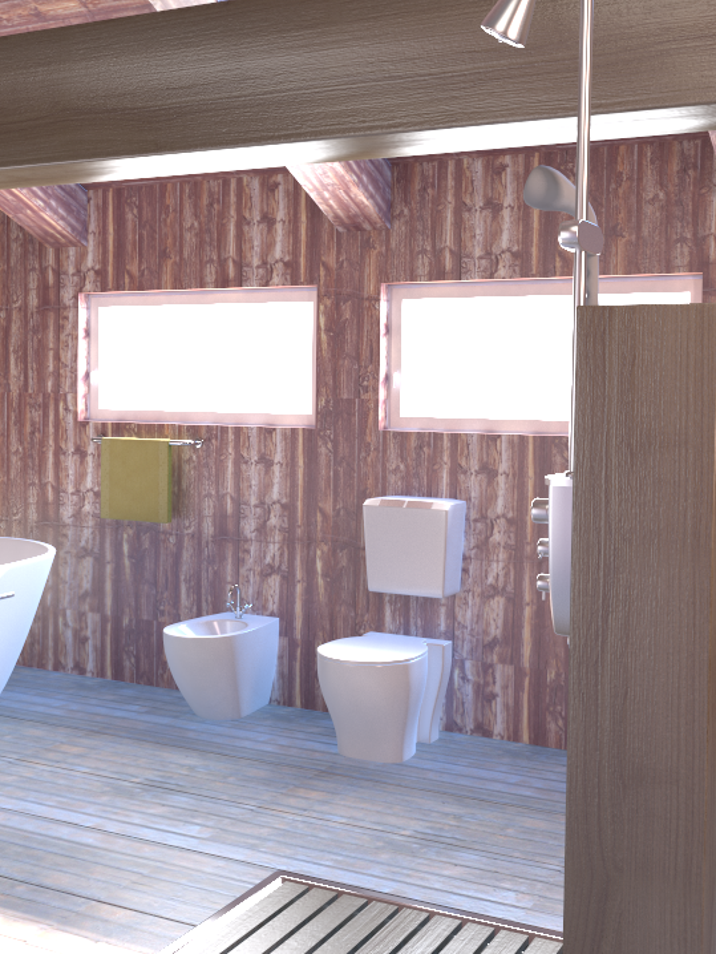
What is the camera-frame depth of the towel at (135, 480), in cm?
513.7
